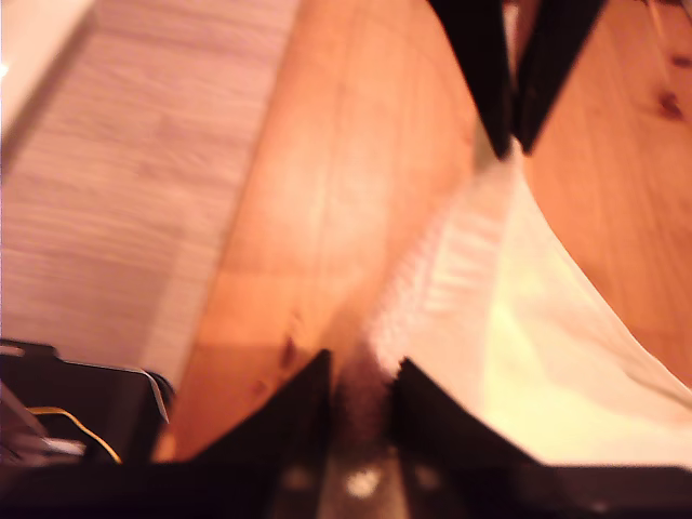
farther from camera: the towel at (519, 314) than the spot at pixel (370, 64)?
no
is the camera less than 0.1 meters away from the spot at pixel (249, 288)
no
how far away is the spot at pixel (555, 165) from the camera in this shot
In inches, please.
Somewhere near 13.5 inches.
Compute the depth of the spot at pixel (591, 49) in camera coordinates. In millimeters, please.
About 425 millimeters.
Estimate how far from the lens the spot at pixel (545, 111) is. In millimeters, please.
Roughly 105 millimeters from the viewpoint.
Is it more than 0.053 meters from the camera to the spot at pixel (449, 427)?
yes
